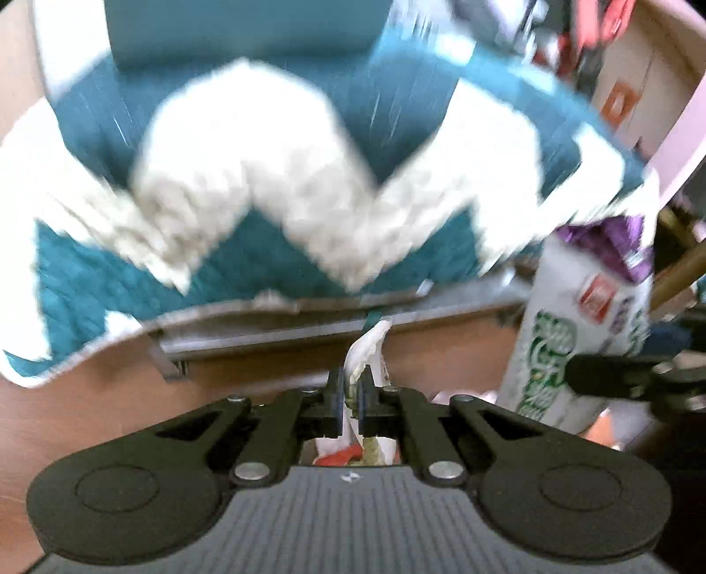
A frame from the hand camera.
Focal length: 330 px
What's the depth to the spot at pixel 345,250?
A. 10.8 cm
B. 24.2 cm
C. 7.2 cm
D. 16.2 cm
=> B
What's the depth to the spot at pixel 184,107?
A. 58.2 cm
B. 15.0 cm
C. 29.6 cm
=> B
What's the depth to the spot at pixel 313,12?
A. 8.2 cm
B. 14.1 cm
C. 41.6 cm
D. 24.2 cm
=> B
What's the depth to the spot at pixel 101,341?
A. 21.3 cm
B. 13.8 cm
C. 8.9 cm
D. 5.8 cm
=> A
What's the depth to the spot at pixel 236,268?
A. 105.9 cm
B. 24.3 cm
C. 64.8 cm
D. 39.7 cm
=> B
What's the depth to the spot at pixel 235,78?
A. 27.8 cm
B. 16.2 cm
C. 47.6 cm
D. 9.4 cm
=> B
